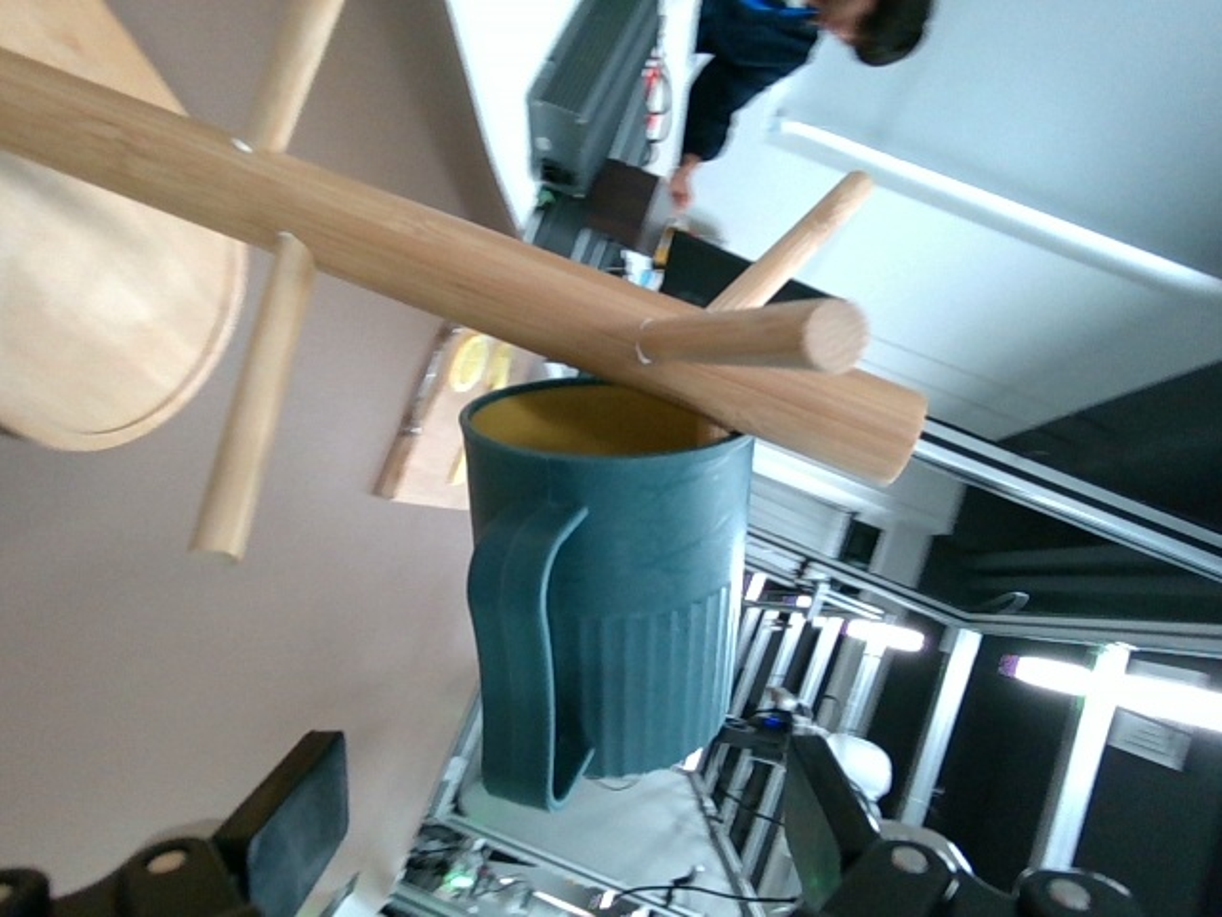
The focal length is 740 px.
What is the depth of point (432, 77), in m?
0.50
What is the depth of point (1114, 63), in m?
2.35
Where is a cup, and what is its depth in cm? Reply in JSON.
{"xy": [608, 520], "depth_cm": 16.4}
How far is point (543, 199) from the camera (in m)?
0.83
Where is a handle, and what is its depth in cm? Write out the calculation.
Location: (537, 759)
Endpoints: (526, 503), (533, 805)
Apparent size = √((533 - 526)² + (805 - 503)²) = 302 px
Real size ≈ 7.2 cm
Distance from the camera = focal length · real size / apparent size = 740 · 7.2 / 302 = 17.6 cm
